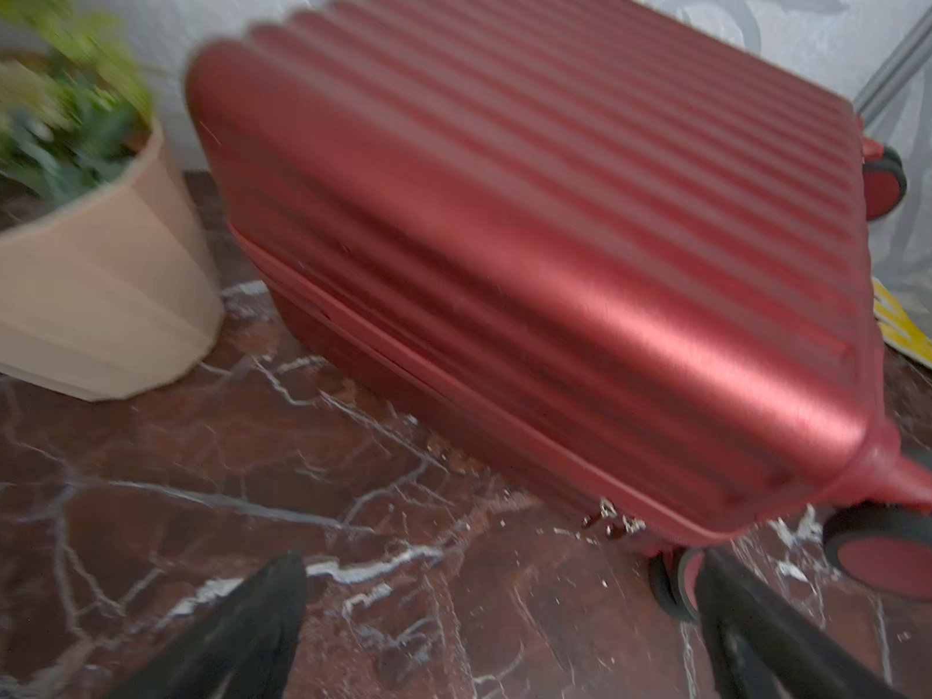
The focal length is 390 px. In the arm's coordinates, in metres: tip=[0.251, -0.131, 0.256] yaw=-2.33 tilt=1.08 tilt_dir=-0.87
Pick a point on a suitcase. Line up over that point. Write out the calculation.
Suitcase: at (546, 205)
Where the gripper would land: (432, 614)
Error right in the picture ≈ 0.026 m
Error up in the picture ≈ 0.149 m
Picture right, in the arm's axes = (cos(yaw), sin(yaw)) = (cos(-2.33), sin(-2.33)) = (-0.688, -0.725)
Picture up, in the arm's axes = (-sin(yaw), cos(yaw)) = (0.725, -0.688)
Move = error right × picture right + error up × picture up = 0.026 × (-0.688, -0.725) + 0.149 × (0.725, -0.688) = (0.090, -0.121) m
New position = tip + move = (0.251, -0.131) + (0.090, -0.121) = (0.341, -0.252) m
Length of the move = √(0.090² + (-0.121)²) = 0.151 m
Lined up before the move (within 0.02 m)? 0.151 ≥ 0.02, so no
